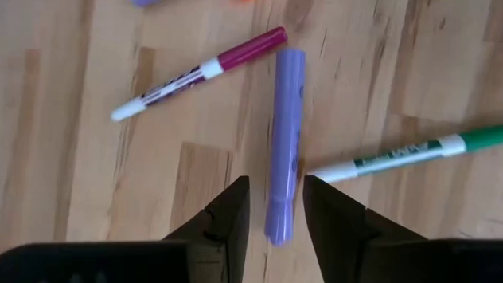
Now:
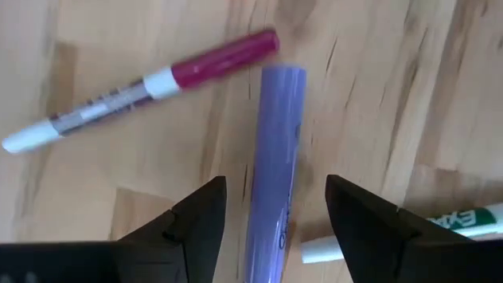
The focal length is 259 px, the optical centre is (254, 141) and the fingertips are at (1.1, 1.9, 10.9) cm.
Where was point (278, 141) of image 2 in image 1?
[288, 99]
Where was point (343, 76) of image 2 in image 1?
[332, 55]
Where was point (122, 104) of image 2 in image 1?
[185, 84]
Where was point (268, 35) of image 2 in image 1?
[279, 31]
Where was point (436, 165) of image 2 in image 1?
[402, 113]
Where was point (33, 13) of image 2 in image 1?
[126, 30]
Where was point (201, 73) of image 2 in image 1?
[237, 60]
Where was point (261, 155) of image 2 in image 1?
[278, 109]
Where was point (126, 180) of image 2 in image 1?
[188, 135]
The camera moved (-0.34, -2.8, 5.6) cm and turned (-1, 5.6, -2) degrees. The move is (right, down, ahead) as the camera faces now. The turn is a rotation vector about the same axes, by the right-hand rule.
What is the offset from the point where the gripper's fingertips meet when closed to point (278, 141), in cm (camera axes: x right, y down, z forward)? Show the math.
In image 1: (288, 99)
Lens distortion: small
Without the rotation = (288, 99) rotated by (1, -5.6, 2) degrees = (264, 95)
Parallax in y = 95 - 141 = -46 px
Pixels from centre = 95 - 141 = -46 px
Depth = (focal length * move down - pixels from centre * move ahead) / parallax = (259 * (-2.8) - (-46) * 5.6) / (-46) = (-725.2 - (-257.6)) / (-46) = -467.6 / (-46) = 10.2 cm
Right of the camera = (x - centre x) * depth / focal length = (278 - 254) * 10.2 / 259 = 0.9 cm
Down from the camera = (y - centre y) * depth / focal length = (141 - 141) * 10.2 / 259 = 0.0 cm
Offset = (right, down, depth) - fingertips = (0.9, 0.0, 10.2) - (1.1, 1.9, 10.9) = (-0.2, -1.9, -0.7) cm
Would closing now pinch that exact spot? no
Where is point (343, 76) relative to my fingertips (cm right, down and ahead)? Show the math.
In image 1: (332, 55)
Lens distortion: small
Without the rotation = (332, 55) rotated by (1, -5.6, 2) degrees = (308, 54)
Parallax in x = 308 - 343 = -35 px
Pixels from centre = 308 - 254 = 54 px
Depth = (focal length * move right - pixels from centre * move ahead) / parallax = (259 * (-0.34) - 54 * 5.6) / (-35) = (-88.06 - 302.4) / (-35) = -390.46 / (-35) = 11.2 cm
Right of the camera = (x - centre x) * depth / focal length = (343 - 254) * 11.2 / 259 = 3.8 cm
Down from the camera = (y - centre y) * depth / focal length = (76 - 141) * 11.2 / 259 = -2.8 cm
Offset = (right, down, depth) - fingertips = (3.8, -2.8, 11.2) - (1.1, 1.9, 10.9) = (2.7, -4.7, 0.3) cm
Would closing now pinch that exact spot? no
